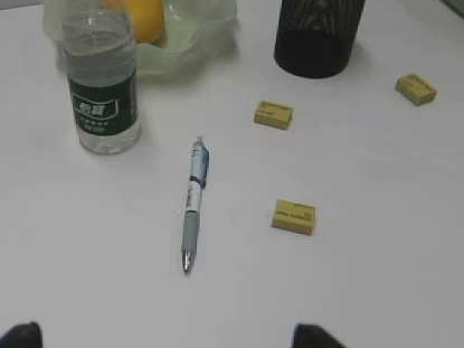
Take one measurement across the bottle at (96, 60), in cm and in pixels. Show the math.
Actual span ≈ 5.5 cm
Edge pixels: (65, 62), (135, 58)
Span in the image = √((135 - 65)² + (62 - 58)²) = 70 px
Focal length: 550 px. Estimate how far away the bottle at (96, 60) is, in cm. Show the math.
Distance from the camera = focal length · actual span / span in the image = 550 · 5.5 / 70 = 43.2 cm
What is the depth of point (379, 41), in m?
0.605
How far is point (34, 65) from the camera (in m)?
0.597
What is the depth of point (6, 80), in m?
0.583
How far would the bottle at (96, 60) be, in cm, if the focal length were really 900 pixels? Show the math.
Distance from the camera = focal length · actual span / span in the image = 900 · 5.5 / 70 = 70.7 cm
